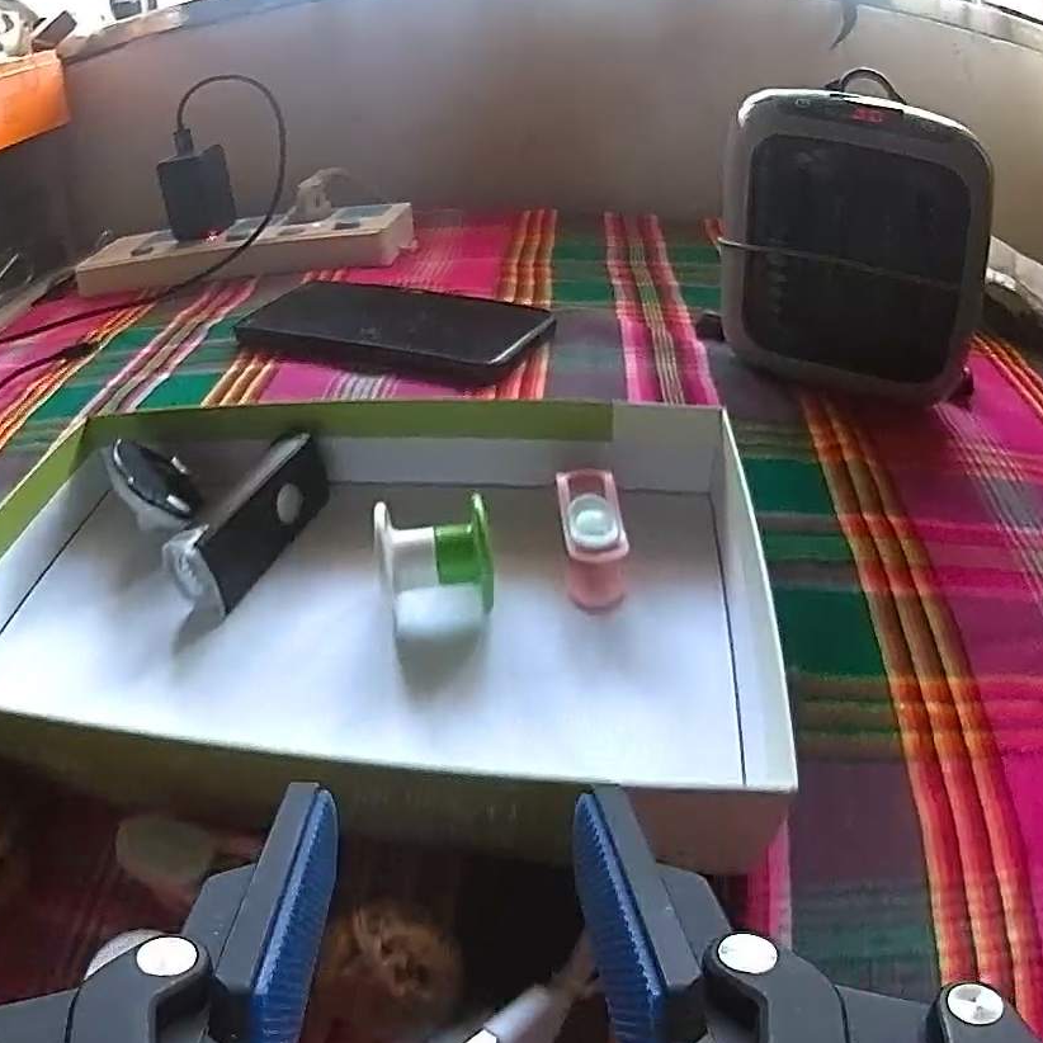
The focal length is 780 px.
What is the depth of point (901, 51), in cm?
40.9
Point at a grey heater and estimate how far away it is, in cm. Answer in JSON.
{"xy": [852, 249], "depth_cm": 26.0}
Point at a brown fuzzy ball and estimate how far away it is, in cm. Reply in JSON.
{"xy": [390, 959], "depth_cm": 13.3}
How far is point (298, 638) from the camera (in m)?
0.227
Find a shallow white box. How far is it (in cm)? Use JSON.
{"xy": [760, 670], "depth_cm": 17.3}
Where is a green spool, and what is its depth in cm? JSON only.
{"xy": [451, 558], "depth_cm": 21.3}
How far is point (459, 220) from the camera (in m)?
0.546
